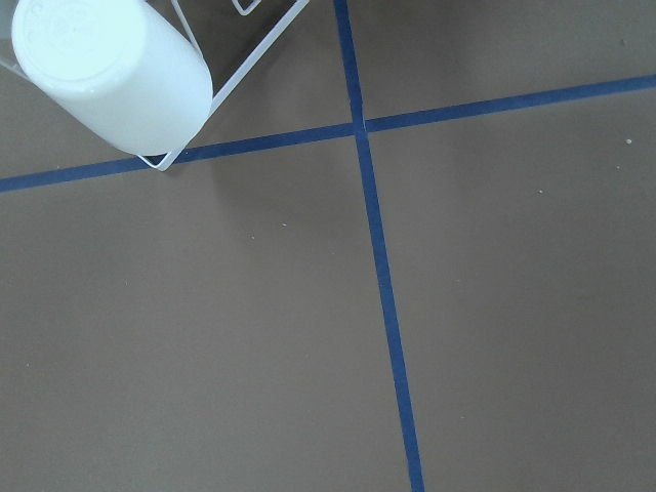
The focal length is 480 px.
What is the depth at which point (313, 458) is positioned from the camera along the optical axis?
35.9 centimetres

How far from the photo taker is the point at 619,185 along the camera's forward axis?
0.36 metres

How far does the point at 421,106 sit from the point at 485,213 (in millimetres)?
94

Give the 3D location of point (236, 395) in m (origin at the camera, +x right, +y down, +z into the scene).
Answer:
(-0.069, 0.111, 0.359)

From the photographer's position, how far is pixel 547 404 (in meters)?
0.36

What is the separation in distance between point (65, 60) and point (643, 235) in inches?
15.22

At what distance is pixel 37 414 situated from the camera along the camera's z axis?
0.36 m

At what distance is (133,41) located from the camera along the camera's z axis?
0.663 feet

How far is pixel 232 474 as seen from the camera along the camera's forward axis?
35.9cm

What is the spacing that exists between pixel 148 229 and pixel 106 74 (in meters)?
0.17

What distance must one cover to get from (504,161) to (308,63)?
165 mm

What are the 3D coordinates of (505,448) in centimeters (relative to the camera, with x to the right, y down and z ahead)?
(13.4, 15.1, 35.7)

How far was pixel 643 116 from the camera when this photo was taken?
356mm

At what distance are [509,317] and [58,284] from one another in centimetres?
34.1

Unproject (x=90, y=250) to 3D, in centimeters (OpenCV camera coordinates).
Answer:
(-18.0, 0.2, 36.0)

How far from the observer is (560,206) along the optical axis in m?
0.36

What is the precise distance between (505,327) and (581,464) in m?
0.12

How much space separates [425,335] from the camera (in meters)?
0.36
